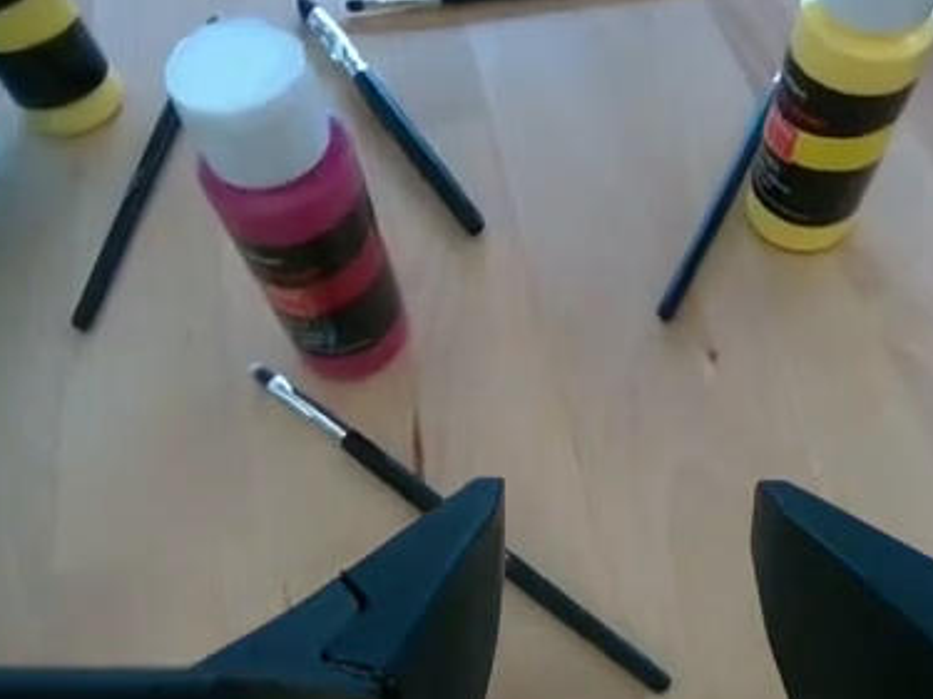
The tall pink bottle left or right of gripper?
(A) right (B) left
Answer: B
Does the gripper move away from the white cap near column 237, row 78 when it travels right?
(A) Yes (B) No
Answer: A
With a forward move of 10 cm, do the fingertips end up short of where they'd be level with the white cap near column 237, row 78?
(A) No (B) Yes
Answer: A
